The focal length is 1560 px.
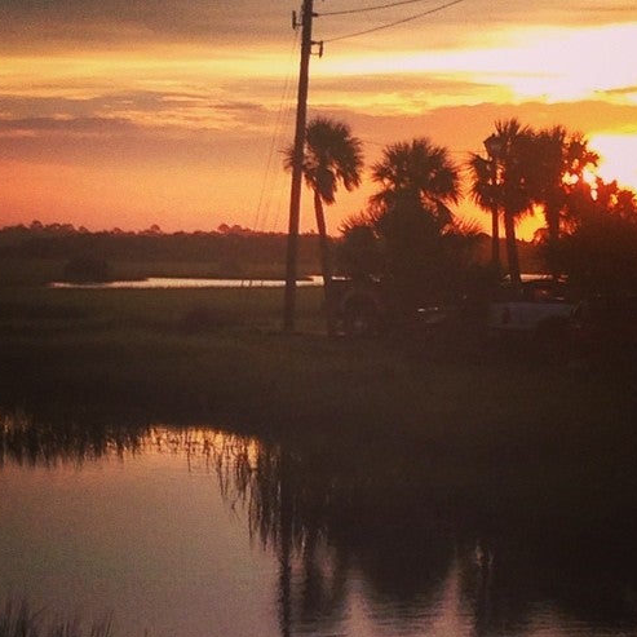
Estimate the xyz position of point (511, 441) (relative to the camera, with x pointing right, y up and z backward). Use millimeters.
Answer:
(2852, -1818, -23134)

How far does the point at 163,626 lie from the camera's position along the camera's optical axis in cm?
1229

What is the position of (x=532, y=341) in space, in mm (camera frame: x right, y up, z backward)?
(5429, -589, -39545)

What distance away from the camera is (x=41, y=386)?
35075 mm

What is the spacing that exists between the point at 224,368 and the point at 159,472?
15459mm

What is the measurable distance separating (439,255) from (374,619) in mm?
39688

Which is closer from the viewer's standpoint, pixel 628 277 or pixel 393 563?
pixel 393 563

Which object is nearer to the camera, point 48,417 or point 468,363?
point 48,417

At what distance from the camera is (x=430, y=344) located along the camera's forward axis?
4322cm

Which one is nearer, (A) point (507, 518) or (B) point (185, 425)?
(A) point (507, 518)

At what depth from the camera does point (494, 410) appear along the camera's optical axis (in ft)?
88.6

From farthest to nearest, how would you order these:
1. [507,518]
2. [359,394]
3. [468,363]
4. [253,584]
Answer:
1. [468,363]
2. [359,394]
3. [507,518]
4. [253,584]

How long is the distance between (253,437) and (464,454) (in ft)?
15.2

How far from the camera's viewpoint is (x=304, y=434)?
85.1 ft

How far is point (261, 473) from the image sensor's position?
20898mm

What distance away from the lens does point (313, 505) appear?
1842 centimetres

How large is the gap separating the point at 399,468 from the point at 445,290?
96.9ft

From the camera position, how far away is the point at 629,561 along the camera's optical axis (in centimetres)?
1487

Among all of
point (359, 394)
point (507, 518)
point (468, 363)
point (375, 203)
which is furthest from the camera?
point (375, 203)

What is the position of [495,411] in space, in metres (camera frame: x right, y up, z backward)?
(3.04, -1.60, -26.79)

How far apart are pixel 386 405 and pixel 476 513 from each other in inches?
430

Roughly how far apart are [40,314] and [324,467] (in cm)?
4707

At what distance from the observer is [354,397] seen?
98.0 feet
